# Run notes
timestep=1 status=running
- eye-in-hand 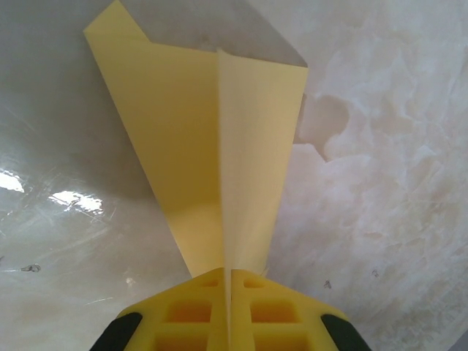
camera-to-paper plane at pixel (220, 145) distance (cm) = 11
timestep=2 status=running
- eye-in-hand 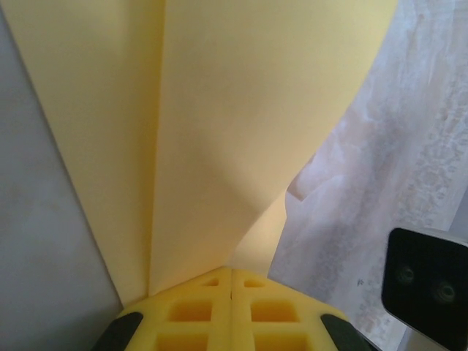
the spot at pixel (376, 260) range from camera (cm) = 22
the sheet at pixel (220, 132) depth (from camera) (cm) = 7
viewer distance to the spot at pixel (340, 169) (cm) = 13
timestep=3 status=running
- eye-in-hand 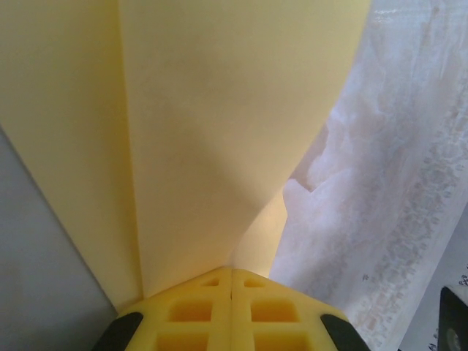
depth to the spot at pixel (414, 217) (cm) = 25
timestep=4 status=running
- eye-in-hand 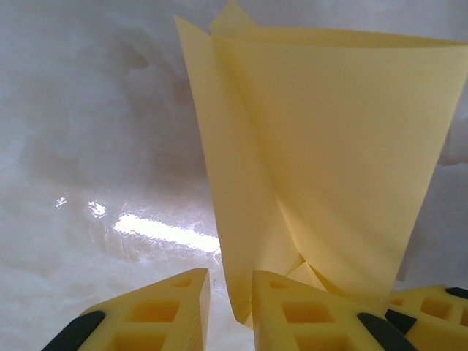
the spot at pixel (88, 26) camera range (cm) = 10
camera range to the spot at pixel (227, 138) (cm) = 11
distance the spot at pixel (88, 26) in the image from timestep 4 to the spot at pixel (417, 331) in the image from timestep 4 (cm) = 17
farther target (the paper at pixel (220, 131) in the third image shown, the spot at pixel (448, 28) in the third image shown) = spot at pixel (448, 28) in the third image shown
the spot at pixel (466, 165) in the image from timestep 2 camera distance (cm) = 42
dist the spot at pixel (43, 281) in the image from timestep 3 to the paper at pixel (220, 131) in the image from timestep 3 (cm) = 5
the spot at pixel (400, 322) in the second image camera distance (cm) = 46
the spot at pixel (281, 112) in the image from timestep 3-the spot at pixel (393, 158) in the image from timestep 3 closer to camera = spot at pixel (281, 112) in the image from timestep 3
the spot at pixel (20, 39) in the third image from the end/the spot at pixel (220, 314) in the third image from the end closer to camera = spot at pixel (20, 39) in the third image from the end
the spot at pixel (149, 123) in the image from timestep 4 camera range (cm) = 11
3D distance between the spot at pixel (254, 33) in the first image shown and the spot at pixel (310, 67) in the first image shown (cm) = 3
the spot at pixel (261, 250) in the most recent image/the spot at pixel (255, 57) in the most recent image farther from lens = spot at pixel (261, 250) in the most recent image
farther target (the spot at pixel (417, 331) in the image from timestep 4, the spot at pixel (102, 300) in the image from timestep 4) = spot at pixel (102, 300) in the image from timestep 4
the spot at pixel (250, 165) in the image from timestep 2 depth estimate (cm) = 8
